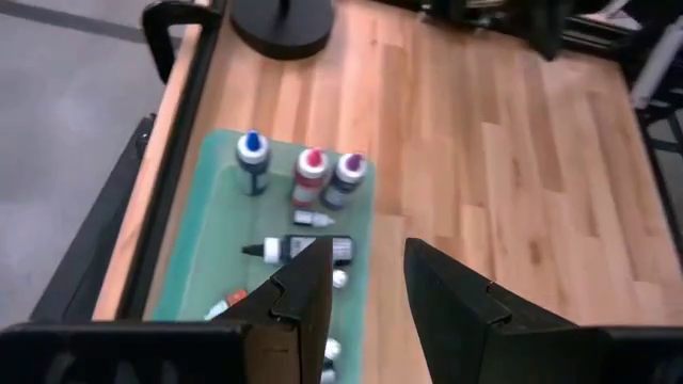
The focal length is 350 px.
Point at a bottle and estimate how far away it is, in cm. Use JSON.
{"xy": [252, 143], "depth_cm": 33.6}
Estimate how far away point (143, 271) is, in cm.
36.0
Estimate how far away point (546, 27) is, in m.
0.41
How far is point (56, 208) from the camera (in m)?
1.12
